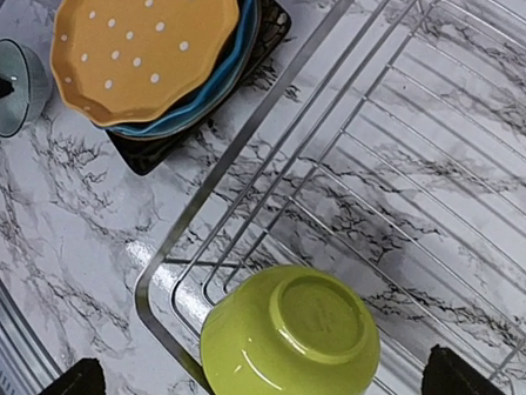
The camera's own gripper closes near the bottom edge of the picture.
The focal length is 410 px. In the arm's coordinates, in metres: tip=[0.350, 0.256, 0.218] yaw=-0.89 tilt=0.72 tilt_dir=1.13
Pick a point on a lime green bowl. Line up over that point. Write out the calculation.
Lime green bowl: pixel (291, 348)
Spot straight below the gripper: (349, 304)
Gap right in the image ~ -0.022 m
Gap up in the image ~ -0.017 m
Image right, in the arm's axes = (cos(yaw), sin(yaw)) = (cos(-0.89), sin(-0.89)) = (0.629, -0.777)
Image up, in the arm's axes = (-sin(yaw), cos(yaw)) = (0.777, 0.629)
Move = gap right * image right + gap up * image up = -0.022 * (0.629, -0.777) + (-0.017) * (0.777, 0.629) = (-0.027, 0.006) m
Goal = tip + move = (0.350, 0.256) + (-0.027, 0.006) = (0.323, 0.262) m
Distance to move = sqrt((-0.027)**2 + 0.006**2) = 0.028 m
Lined up before the move (within 0.02 m)? 0.028 >= 0.02, so no
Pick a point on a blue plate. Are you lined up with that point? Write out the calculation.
Blue plate: pixel (226, 75)
Spot straight below the gripper: (349, 304)
Gap right in the image ~ -0.092 m
Gap up in the image ~ 0.166 m
Image right, in the arm's axes = (cos(yaw), sin(yaw)) = (cos(-0.89), sin(-0.89)) = (0.629, -0.777)
Image up, in the arm's axes = (-sin(yaw), cos(yaw)) = (0.777, 0.629)
Move = gap right * image right + gap up * image up = -0.092 * (0.629, -0.777) + 0.166 * (0.777, 0.629) = (0.071, 0.176) m
Goal = tip + move = (0.350, 0.256) + (0.071, 0.176) = (0.421, 0.432) m
Distance to move = sqrt(0.071**2 + 0.176**2) = 0.190 m
Lined up (within 0.02 m)? 0.190 >= 0.02, so no
